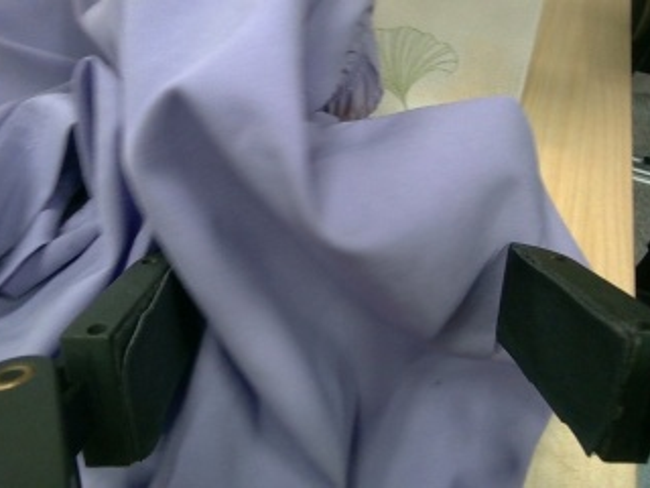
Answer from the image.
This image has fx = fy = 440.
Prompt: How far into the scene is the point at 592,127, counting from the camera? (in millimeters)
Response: Its depth is about 231 millimeters.

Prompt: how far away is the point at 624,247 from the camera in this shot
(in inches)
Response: Depth: 7.4 inches.

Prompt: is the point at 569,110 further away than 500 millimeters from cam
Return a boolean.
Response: False

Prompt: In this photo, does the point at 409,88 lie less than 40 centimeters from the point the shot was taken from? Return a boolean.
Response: True

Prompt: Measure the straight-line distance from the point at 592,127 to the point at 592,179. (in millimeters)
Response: About 39 millimeters, straight-line.

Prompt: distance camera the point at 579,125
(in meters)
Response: Roughly 0.231 meters from the viewpoint.

